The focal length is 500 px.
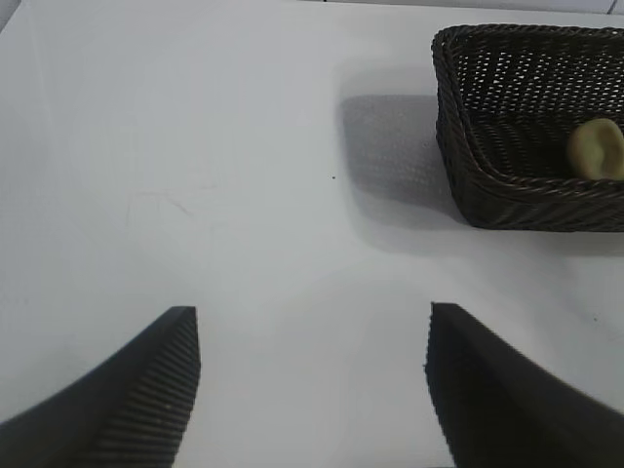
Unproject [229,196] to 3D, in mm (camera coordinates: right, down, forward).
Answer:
(-79, -23, 450)

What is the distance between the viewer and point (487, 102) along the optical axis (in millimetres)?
510

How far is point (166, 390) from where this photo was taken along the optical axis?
3.76 inches

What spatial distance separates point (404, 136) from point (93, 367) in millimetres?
350

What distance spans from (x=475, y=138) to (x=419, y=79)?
216mm

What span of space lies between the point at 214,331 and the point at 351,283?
0.11 meters

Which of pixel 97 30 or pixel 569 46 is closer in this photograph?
pixel 569 46

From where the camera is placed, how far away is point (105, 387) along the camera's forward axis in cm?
8.1

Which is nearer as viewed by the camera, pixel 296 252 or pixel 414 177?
pixel 296 252

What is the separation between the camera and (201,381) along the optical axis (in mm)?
348

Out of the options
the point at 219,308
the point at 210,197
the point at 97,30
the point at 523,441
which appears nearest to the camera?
the point at 523,441

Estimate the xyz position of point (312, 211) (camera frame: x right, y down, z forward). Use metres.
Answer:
(-0.005, -0.009, 0.447)

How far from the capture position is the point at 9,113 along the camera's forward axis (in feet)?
1.62

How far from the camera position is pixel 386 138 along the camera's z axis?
0.51 metres

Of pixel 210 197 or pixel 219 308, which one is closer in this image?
pixel 219 308

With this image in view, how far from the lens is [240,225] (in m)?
0.43

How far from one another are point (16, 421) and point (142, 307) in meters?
0.32

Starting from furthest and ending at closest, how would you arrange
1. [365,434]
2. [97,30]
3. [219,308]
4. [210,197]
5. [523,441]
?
[97,30] > [210,197] > [219,308] > [365,434] > [523,441]

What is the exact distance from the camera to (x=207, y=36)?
59.6 centimetres

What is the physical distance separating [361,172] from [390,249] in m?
0.09

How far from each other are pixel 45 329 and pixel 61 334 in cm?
1.4

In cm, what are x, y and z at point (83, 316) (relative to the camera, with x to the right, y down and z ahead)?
(-17.2, 6.9, 37.1)

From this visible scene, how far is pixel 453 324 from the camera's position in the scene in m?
0.11
